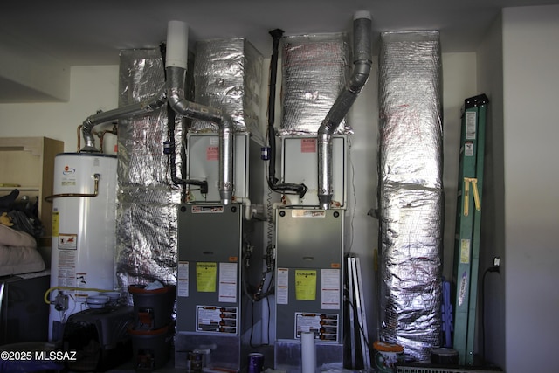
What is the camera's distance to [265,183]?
156 inches

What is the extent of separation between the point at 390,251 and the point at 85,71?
3.32 meters

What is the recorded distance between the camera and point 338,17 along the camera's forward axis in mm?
3291

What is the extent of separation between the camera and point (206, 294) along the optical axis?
3232 millimetres

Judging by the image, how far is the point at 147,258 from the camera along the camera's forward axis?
12.2 ft

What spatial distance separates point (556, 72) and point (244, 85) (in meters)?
2.19

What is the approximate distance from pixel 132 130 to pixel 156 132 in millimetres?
229

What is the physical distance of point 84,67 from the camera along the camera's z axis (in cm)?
441

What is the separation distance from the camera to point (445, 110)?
12.6ft

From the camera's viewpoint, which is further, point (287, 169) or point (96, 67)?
point (96, 67)

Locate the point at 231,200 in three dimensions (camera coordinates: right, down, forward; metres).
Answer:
(-0.35, 0.10, 3.33)

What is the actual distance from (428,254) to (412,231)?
7.7 inches

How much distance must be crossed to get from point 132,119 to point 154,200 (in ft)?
2.38

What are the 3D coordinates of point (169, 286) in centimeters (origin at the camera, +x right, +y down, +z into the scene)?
(-85, 76, 348)

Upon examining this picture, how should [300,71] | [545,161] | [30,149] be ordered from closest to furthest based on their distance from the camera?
[545,161] < [300,71] < [30,149]

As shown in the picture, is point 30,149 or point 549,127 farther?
point 30,149

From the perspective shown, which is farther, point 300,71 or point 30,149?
point 30,149

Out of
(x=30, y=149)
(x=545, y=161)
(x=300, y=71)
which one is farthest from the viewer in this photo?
(x=30, y=149)

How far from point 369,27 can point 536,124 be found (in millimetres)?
1301

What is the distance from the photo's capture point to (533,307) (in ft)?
9.69

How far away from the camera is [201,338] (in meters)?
3.22

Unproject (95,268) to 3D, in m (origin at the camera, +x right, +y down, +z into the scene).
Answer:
(-1.51, 0.67, 3.72)

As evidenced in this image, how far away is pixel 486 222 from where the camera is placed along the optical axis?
11.2ft
